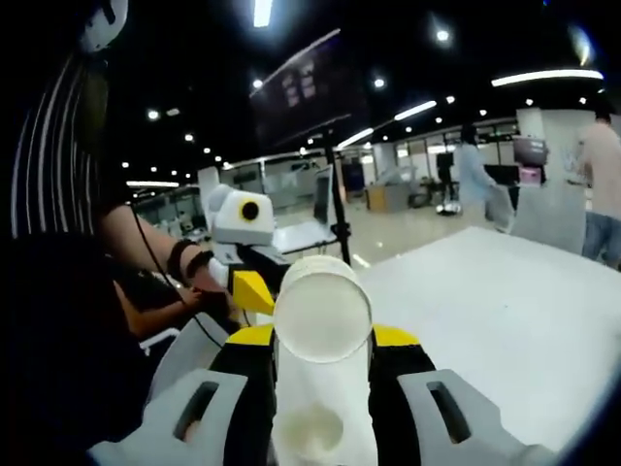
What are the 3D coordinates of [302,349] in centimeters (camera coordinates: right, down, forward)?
(-0.8, 5.5, 8.9)

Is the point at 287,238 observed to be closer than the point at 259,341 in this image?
No

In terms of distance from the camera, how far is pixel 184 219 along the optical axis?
5.41 metres

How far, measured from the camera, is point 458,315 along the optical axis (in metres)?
0.40

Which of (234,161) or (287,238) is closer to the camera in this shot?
(287,238)

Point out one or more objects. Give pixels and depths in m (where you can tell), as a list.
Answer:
- white cup [322, 316]: 0.091 m
- desk [485, 311]: 0.366 m
- open cup [312, 431]

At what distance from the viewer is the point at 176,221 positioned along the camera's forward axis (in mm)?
5242

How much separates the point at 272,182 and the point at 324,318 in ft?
20.54

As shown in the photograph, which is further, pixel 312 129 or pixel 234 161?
pixel 234 161

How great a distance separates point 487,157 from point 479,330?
232.39 inches

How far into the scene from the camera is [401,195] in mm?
4989

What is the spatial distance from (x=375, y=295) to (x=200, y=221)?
6.50 meters

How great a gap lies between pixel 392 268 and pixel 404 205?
484.5 centimetres

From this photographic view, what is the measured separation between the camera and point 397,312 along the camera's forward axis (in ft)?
1.57

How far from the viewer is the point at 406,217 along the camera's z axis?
460.4 cm

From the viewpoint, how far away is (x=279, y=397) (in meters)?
0.28

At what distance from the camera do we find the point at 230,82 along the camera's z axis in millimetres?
2115

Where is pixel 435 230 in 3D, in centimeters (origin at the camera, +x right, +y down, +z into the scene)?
(213.6, -10.1, 338.0)
